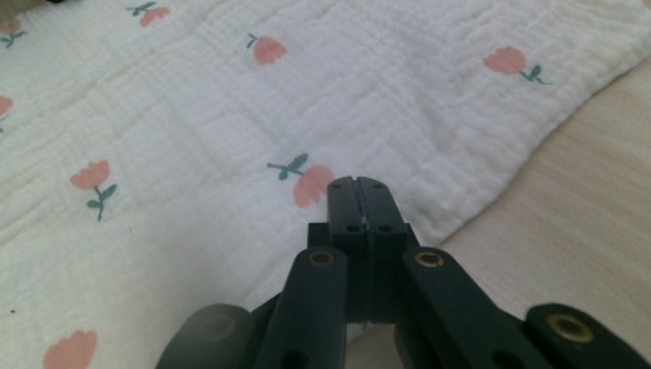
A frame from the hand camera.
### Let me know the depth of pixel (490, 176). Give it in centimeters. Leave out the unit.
11.7

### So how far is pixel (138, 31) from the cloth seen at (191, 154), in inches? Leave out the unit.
3.8

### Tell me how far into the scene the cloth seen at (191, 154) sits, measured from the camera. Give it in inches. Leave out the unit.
5.7

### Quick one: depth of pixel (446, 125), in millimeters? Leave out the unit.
129

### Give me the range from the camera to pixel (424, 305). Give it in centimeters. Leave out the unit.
6.0

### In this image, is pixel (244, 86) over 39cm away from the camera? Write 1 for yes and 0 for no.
0

